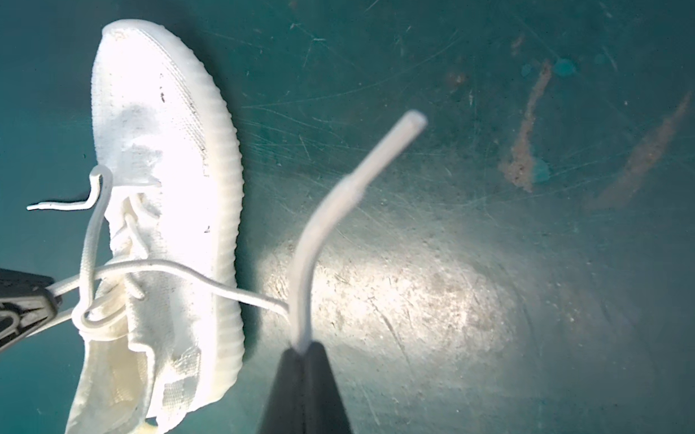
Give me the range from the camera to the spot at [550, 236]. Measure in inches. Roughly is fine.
The camera is 8 in from the spot at [550, 236].
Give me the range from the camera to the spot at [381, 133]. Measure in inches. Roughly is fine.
The camera is 8 in from the spot at [381, 133].
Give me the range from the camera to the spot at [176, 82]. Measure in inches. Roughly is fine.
The camera is 8 in from the spot at [176, 82].
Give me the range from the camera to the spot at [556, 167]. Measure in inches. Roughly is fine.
The camera is 8 in from the spot at [556, 167].
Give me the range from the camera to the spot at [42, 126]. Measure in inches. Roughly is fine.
The camera is 11 in from the spot at [42, 126].
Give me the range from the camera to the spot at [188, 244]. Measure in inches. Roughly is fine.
The camera is 9 in from the spot at [188, 244].
